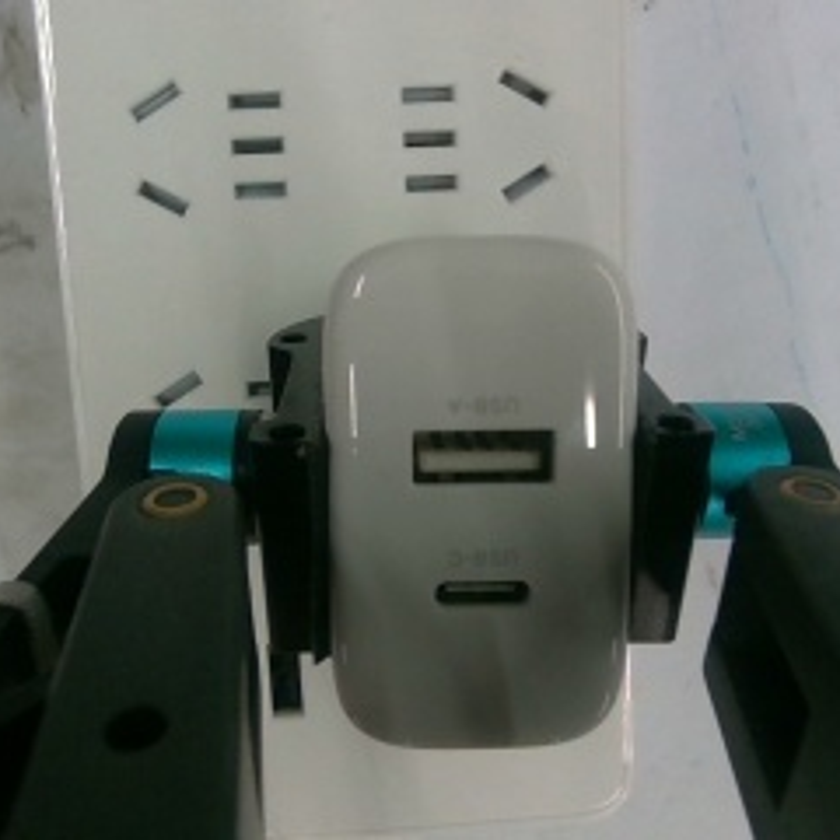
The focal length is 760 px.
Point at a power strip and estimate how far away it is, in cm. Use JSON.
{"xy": [281, 131], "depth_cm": 10.9}
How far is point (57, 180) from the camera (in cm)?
11.0
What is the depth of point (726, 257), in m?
0.14
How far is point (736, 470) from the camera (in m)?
0.09
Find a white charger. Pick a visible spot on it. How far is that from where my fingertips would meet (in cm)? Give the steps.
Where the fingertips would meet: pixel (447, 463), depth ~ 11.2 cm
White charger: pixel (477, 362), depth ~ 8.4 cm
Forward = object depth - fingertip depth = 8.4 - 11.2 = -2.8 cm
Right of the fingertips ~ 0.1 cm
Down from the fingertips ~ -1.3 cm
Straight-line distance = sqrt(forward**2 + right**2 + down**2) = sqrt((-2.8)**2 + 0.1**2 + (-1.3)**2) = 3.1 cm
